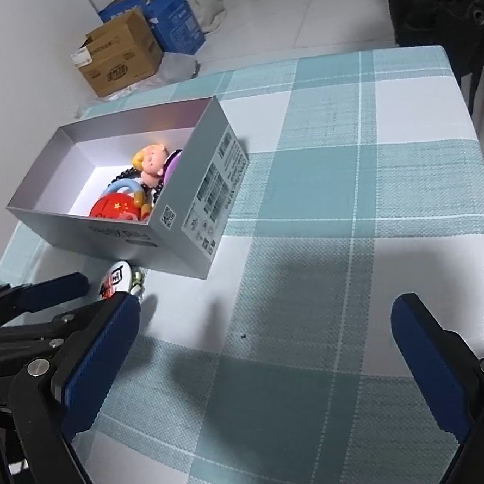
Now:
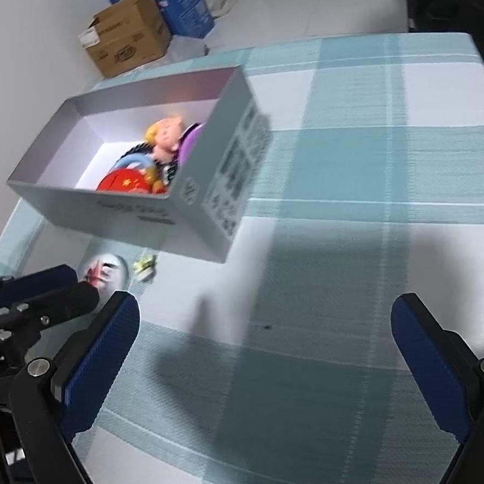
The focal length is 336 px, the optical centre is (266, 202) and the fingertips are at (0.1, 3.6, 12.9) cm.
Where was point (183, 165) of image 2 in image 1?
[164, 192]
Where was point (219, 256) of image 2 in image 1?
[200, 274]
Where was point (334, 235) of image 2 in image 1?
[304, 252]
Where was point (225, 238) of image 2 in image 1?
[206, 257]
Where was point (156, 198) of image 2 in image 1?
[139, 223]
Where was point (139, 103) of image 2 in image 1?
[126, 130]
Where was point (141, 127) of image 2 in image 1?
[128, 153]
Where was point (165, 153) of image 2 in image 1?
[151, 178]
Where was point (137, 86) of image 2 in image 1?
[124, 115]
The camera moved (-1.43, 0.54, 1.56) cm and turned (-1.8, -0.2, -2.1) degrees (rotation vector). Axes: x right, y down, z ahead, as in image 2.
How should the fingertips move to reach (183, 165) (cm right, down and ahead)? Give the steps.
Same point in image 1: (164, 192)
Lens distortion: too large to triangulate
Depth by eye ~ 14.4 cm
Right of the camera = (x - centre x) * depth / focal length = (183 - 266) * 14.4 / 336 = -3.6 cm
Down from the camera = (y - centre y) * depth / focal length = (165 - 202) * 14.4 / 336 = -1.6 cm
Offset = (right, down, depth) - fingertips = (-3.6, -1.6, 14.4) - (0.1, 3.6, 12.9) = (-3.7, -5.2, 1.5) cm
Between the fingers? no
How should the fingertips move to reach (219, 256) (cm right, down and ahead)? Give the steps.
Same point in image 1: (200, 274)
Lens distortion: small
With the camera's turn undone = (200, 274) rotated by (1.8, 0.2, 2.1) degrees = (199, 261)
Disparity in x = 199 - 219 = -20 px
Pixels from centre = 199 - 266 = -67 px
Depth = (focal length * move right - pixels from centre * move ahead) / disparity = (336 * (-1.43) - (-67) * 1.56) / (-20) = (-480.48 - (-104.52)) / (-20) = -375.96 / (-20) = 18.8 cm
Right of the camera = (x - centre x) * depth / focal length = (219 - 266) * 18.8 / 336 = -2.6 cm
Down from the camera = (y - centre y) * depth / focal length = (256 - 202) * 18.8 / 336 = 3.0 cm
Offset = (right, down, depth) - fingertips = (-2.6, 3.0, 18.8) - (0.1, 3.6, 12.9) = (-2.7, -0.6, 5.9) cm
Between the fingers? no
